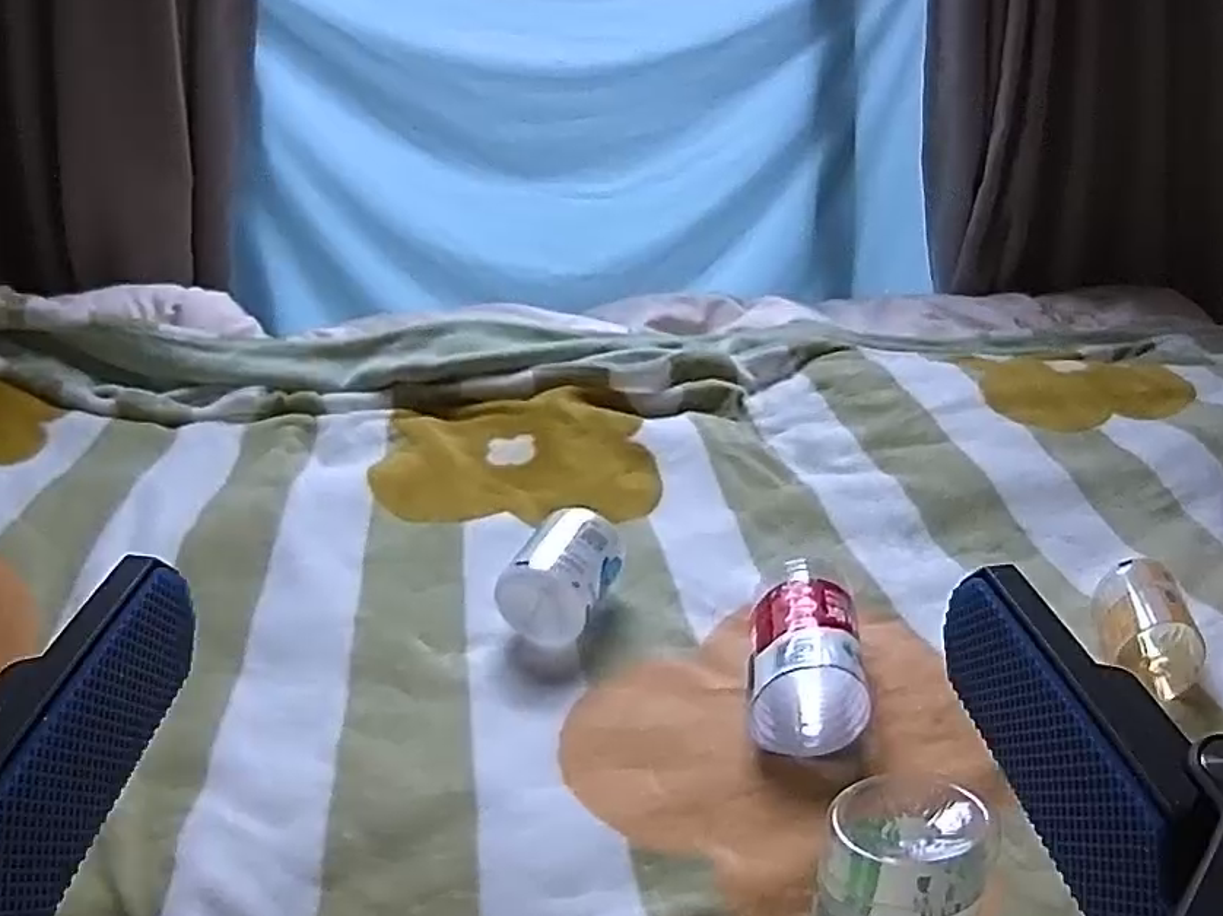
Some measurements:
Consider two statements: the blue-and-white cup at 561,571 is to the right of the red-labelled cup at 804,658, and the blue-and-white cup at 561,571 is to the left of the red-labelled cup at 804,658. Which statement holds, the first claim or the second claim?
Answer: the second claim
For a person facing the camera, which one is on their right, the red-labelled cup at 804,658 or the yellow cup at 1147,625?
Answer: the red-labelled cup
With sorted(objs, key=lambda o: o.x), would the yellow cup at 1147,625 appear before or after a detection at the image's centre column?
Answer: after
